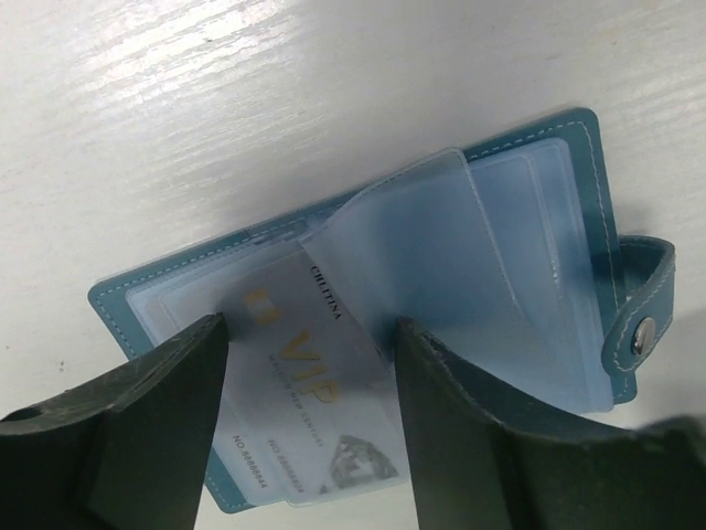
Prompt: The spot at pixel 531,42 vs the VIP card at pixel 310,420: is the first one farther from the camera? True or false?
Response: false

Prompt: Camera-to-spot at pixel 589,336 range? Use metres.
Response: approximately 0.154 m

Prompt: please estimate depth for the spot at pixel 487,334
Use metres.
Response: approximately 0.153 m

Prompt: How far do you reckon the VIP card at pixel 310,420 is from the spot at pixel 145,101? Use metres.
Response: approximately 0.112 m

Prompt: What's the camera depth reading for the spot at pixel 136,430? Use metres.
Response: approximately 0.077 m

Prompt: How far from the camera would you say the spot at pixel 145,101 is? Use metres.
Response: approximately 0.127 m

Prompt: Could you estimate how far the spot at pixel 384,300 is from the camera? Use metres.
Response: approximately 0.148 m

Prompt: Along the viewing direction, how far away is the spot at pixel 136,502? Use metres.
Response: approximately 0.077 m

